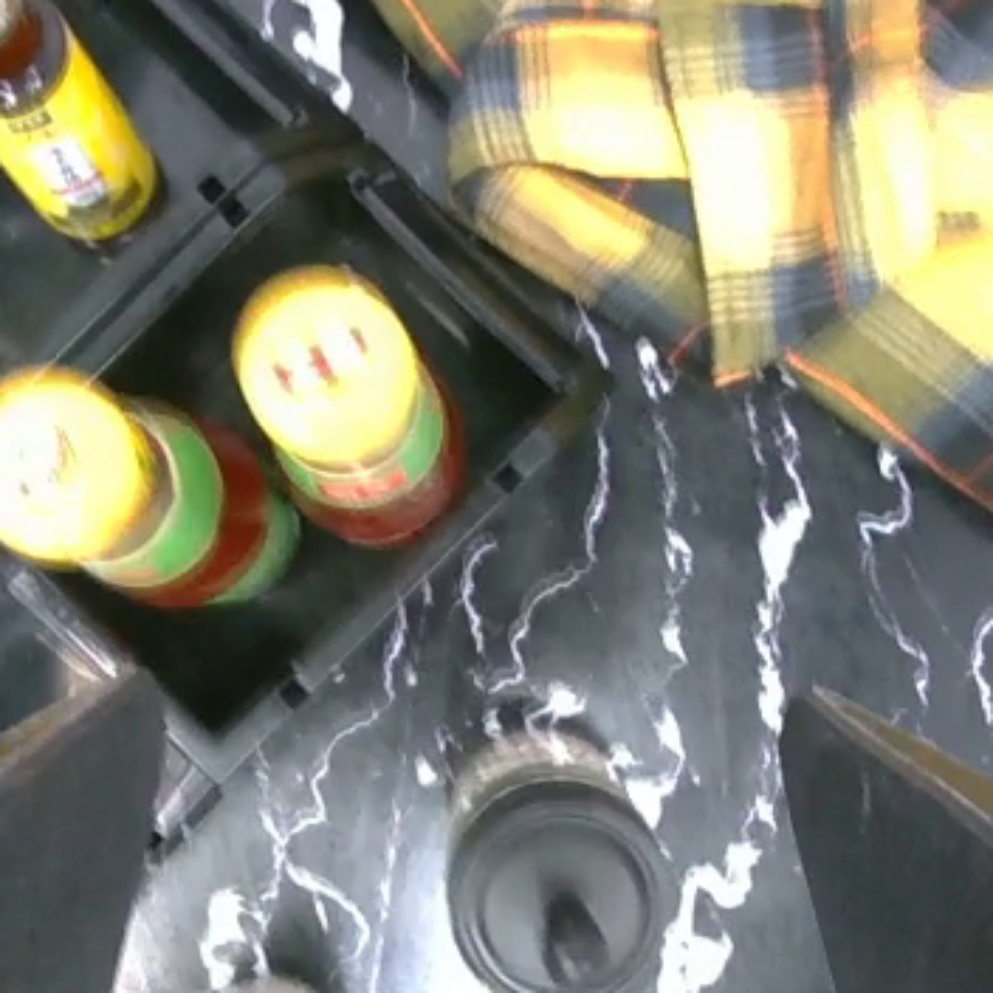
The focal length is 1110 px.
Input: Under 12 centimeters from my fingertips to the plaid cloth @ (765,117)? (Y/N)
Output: N
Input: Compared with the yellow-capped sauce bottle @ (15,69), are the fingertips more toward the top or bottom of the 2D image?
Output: bottom
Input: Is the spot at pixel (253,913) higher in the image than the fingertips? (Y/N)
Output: N
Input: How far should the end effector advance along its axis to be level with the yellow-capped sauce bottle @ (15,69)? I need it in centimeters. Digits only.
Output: 20.1
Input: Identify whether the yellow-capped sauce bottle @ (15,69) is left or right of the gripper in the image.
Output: left
